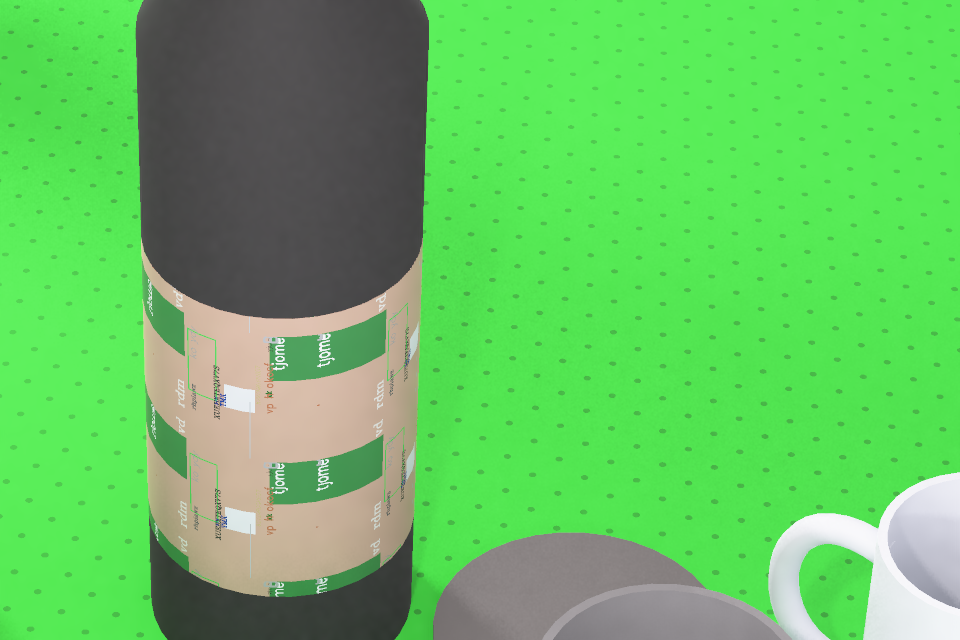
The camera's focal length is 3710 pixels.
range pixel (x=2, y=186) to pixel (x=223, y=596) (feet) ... 1
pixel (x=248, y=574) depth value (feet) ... 4
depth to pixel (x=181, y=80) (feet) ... 4
